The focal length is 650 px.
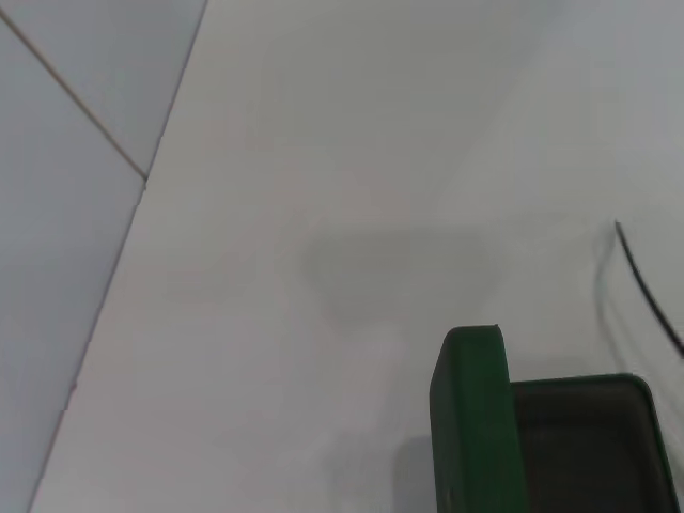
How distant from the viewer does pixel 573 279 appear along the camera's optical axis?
12.36 inches

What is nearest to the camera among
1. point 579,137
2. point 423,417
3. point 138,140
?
point 423,417

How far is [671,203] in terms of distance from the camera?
1.048 ft

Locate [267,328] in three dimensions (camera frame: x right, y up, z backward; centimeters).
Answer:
(-3.6, -3.7, -34.7)

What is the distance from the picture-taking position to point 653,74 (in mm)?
360

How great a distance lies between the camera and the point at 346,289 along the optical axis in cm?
34.5

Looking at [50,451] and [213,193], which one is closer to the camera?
[50,451]

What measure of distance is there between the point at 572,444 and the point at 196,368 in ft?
0.618

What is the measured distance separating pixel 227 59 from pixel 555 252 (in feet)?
0.893

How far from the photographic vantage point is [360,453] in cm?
30.0

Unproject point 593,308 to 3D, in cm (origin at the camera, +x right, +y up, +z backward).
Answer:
(12.0, -2.3, -30.4)

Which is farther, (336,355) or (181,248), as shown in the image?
(181,248)

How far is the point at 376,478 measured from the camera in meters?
0.293

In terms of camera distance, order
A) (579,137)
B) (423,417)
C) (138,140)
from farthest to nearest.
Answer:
1. (138,140)
2. (579,137)
3. (423,417)

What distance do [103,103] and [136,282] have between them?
0.348 ft

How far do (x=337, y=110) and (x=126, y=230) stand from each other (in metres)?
0.150

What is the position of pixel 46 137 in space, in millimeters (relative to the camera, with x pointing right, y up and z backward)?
(-148, 63, -338)

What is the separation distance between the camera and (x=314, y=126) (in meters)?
0.411

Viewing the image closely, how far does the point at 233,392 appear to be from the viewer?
0.333 meters

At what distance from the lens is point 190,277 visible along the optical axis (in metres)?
0.378

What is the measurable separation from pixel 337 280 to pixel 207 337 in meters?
0.077

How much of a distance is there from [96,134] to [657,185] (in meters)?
0.303

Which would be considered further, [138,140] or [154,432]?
[138,140]
